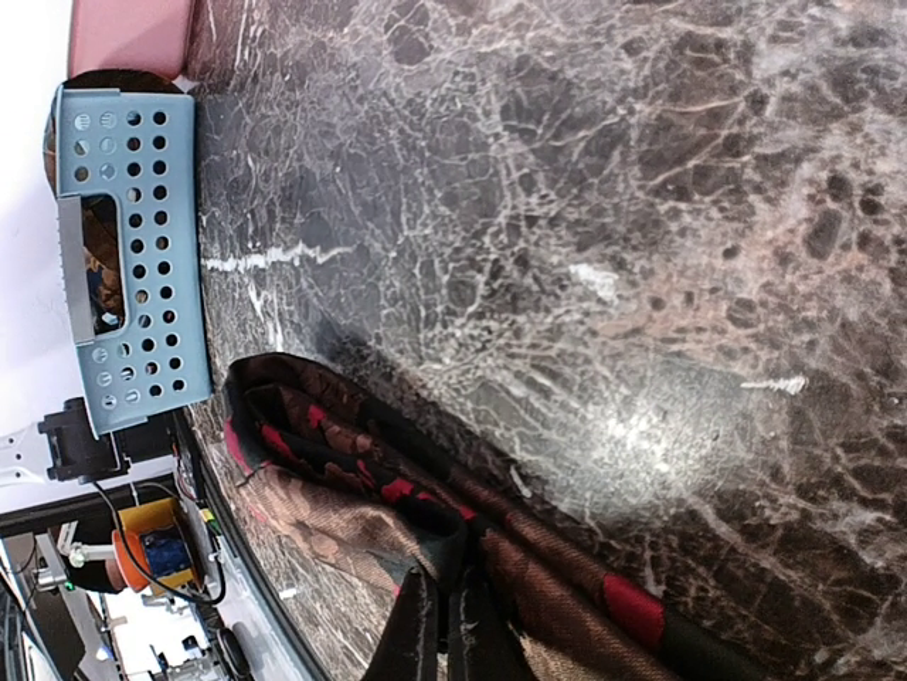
fingertips to the fabric at (x=345, y=474) = 32 millimeters
TCP aim correction toward the grey-blue perforated basket at (x=124, y=145) = left 176 millimeters / up 92 millimeters
the grey-blue perforated basket at (x=124, y=145) z distance from camera = 215 millimeters
